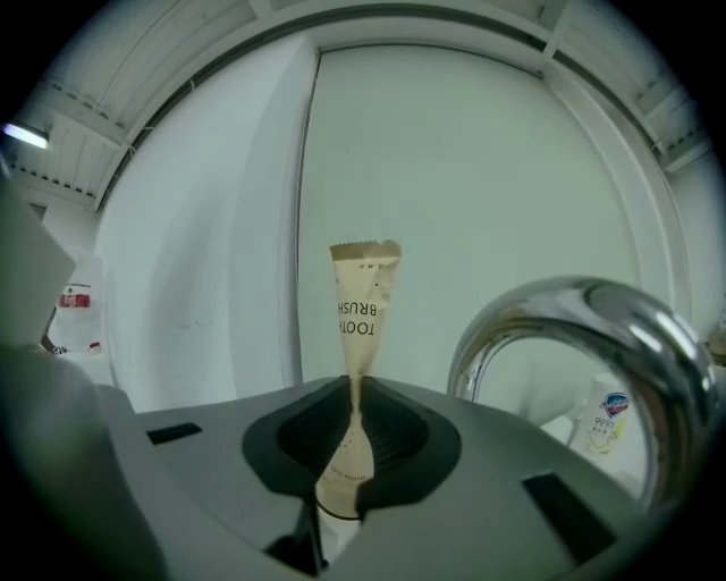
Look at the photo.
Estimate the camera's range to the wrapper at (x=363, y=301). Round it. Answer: ~11cm
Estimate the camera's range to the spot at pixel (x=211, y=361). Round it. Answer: ~20cm
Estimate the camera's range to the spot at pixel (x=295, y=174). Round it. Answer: ~38cm
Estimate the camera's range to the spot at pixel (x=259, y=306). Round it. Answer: ~26cm
